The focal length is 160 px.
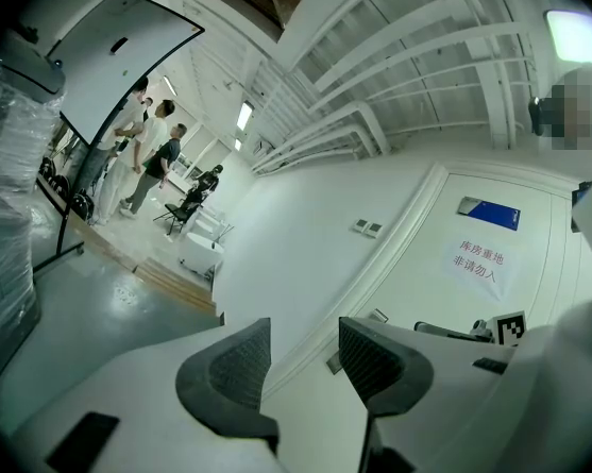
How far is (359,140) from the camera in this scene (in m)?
1.390

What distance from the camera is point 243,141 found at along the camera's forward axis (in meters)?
3.603

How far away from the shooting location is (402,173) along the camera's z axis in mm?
950

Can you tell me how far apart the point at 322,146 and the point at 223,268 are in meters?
2.334

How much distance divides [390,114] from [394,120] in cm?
7.2

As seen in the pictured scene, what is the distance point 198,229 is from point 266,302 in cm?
273.4

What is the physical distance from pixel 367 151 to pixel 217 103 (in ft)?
11.512

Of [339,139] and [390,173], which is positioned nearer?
[390,173]

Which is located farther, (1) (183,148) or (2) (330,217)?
(1) (183,148)

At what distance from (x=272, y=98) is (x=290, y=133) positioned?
0.768 m

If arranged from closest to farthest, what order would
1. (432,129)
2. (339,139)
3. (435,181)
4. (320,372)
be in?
(320,372) → (435,181) → (432,129) → (339,139)

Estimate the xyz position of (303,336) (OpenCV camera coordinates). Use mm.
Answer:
(34, 526, 759)

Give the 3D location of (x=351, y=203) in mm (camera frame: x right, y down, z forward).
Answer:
(417, -253, 1166)

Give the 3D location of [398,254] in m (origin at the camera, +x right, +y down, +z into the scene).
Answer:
(0.482, 0.084, 0.675)

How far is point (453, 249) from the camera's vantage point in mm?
494

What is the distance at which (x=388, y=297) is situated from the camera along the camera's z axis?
60.1cm

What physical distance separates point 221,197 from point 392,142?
430.4 centimetres

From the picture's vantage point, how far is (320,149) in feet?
6.789

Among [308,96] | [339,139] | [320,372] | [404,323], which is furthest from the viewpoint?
[339,139]

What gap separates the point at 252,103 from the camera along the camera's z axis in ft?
7.082

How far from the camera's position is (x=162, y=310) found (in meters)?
1.070

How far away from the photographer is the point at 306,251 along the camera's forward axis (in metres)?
1.202

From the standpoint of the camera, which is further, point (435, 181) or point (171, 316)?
point (171, 316)
